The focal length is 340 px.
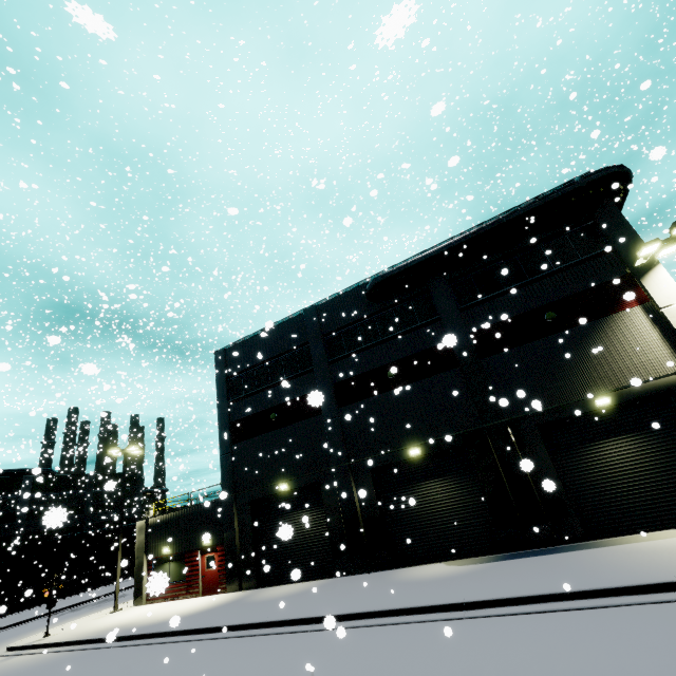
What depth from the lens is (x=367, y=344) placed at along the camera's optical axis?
19609 mm

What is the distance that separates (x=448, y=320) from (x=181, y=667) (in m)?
16.8

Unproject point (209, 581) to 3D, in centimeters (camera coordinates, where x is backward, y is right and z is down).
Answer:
(-1991, -756, 1434)

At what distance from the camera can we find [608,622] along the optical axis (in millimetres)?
7234

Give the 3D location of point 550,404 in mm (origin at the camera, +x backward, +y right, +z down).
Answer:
(-14586, 9185, 2849)

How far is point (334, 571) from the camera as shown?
55.8 feet

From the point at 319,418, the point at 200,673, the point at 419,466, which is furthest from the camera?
the point at 319,418

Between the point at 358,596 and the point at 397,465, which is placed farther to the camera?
the point at 397,465

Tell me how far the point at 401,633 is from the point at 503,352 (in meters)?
11.8

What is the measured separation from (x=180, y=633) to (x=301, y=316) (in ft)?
54.0

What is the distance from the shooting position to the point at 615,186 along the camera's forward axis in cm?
830

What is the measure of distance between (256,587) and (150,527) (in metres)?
9.73

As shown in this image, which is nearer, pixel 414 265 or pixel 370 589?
pixel 370 589

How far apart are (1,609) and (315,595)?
40.5 feet

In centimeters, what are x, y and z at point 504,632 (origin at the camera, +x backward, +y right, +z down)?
(-786, 387, 684)

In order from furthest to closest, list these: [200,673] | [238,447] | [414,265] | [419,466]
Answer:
1. [238,447]
2. [414,265]
3. [419,466]
4. [200,673]

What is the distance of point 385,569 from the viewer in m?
15.7

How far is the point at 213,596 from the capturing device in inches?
742

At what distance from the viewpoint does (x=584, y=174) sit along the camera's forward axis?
54.4 ft

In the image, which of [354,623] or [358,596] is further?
[358,596]

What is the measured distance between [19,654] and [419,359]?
2486cm

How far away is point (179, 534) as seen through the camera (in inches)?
860

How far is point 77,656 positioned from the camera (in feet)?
46.5
